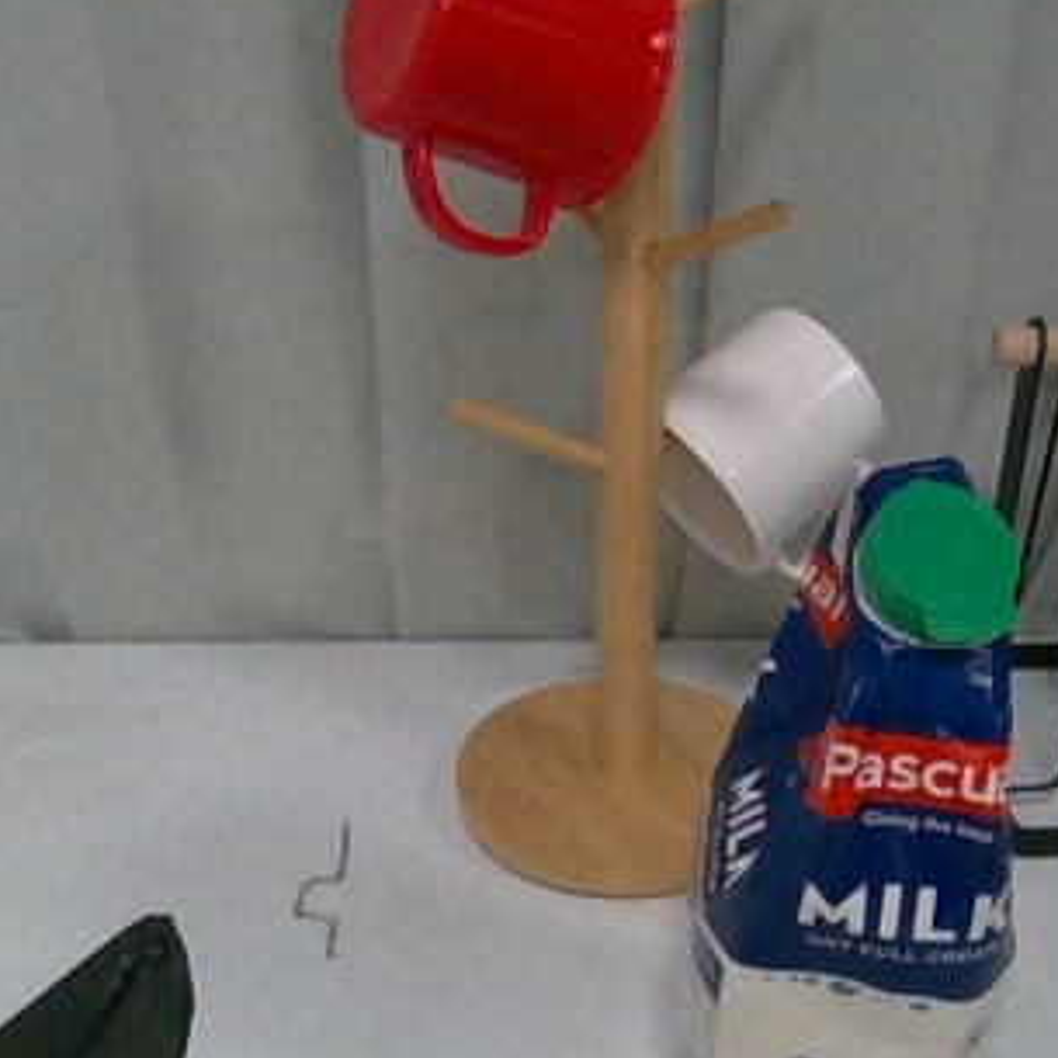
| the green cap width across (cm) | 3 |
